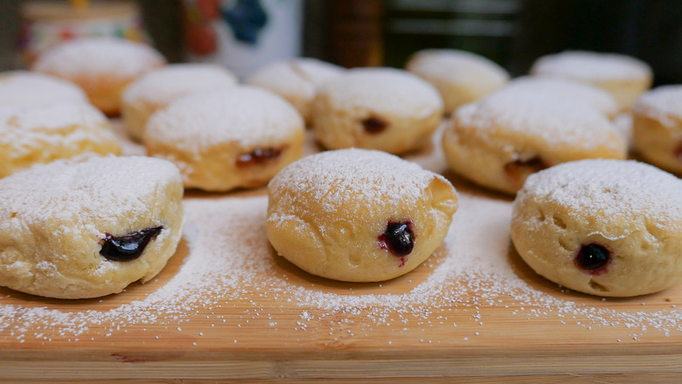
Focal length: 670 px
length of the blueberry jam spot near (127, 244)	2.6 cm
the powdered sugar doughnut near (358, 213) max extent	7.3 cm
